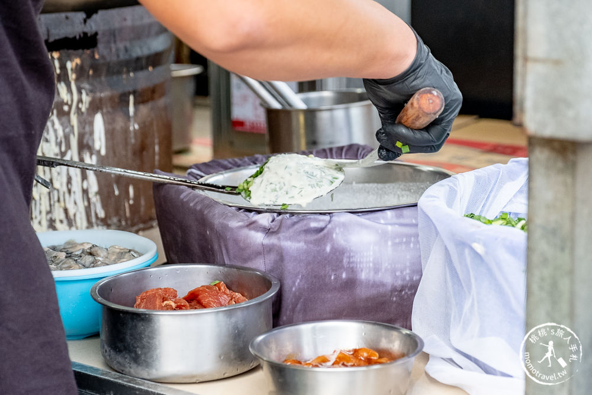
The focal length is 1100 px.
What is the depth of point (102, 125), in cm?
204.1
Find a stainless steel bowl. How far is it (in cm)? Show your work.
Pixel: (183, 329)
Opposite edges: (101, 331), (270, 317)
Size in pixels = √((270 - 101)² + (331 - 317)²) = 170 px
Actual size ≈ 21.5 cm
Depth = focal length × actual size / size in pixels = 1100 × 21.5 / 170 = 139.1 cm
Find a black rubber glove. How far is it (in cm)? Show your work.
Pixel: (402, 93)
Opposite edges: (392, 159), (432, 55)
Size in pixels = √((432 - 392)² + (159 - 55)²) = 111 px
Actual size ≈ 15.4 cm
Depth = focal length × actual size / size in pixels = 1100 × 15.4 / 111 = 152.6 cm
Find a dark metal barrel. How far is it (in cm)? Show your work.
Pixel: (104, 117)
Opposite edges: (93, 227), (116, 7)
Size in pixels = √((116 - 93)² + (227 - 7)²) = 221 px
Actual size ≈ 41.1 cm
Depth = focal length × actual size / size in pixels = 1100 × 41.1 / 221 = 204.6 cm
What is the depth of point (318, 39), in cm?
126.1
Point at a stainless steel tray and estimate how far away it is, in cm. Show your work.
Pixel: (350, 192)
Opposite edges: (202, 192), (451, 174)
Size in pixels = √((451 - 202)² + (192 - 174)²) = 250 px
Actual size ≈ 40.7 cm
Depth = focal length × actual size / size in pixels = 1100 × 40.7 / 250 = 179.1 cm
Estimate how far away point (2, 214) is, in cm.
120.5
